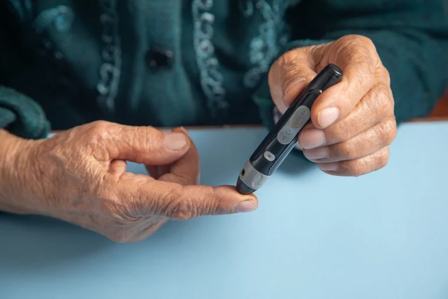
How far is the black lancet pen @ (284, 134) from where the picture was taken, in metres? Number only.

0.334

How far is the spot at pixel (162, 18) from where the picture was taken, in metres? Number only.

0.455

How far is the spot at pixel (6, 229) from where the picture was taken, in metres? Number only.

0.412

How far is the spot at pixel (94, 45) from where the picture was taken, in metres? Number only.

0.481

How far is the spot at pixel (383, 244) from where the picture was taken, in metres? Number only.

0.398

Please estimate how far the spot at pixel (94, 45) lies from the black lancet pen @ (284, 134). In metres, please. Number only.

0.221

